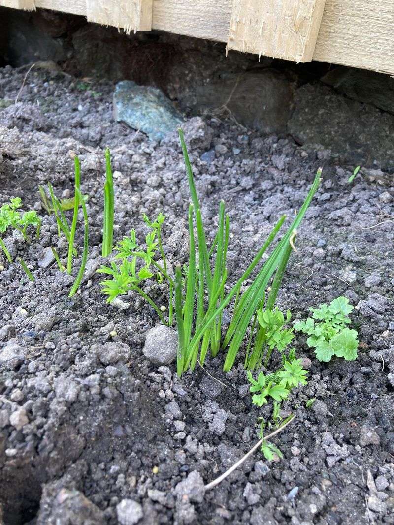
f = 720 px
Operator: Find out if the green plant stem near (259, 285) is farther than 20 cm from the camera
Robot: Yes.
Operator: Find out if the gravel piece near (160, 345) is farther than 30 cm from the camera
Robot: Yes.
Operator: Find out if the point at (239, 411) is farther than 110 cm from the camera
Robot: No.
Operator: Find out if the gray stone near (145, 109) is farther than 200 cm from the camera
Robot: No.
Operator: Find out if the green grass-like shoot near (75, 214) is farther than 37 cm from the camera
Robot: Yes.
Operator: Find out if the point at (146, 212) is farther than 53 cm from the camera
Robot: Yes.
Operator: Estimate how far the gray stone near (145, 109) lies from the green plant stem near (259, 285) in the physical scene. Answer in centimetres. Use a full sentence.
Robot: Taking depth into account, the green plant stem near (259, 285) and the gray stone near (145, 109) are 45.4 cm apart.
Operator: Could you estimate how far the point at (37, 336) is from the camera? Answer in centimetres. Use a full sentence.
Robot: Looking through the camera, the point at (37, 336) is about 60.3 cm away.
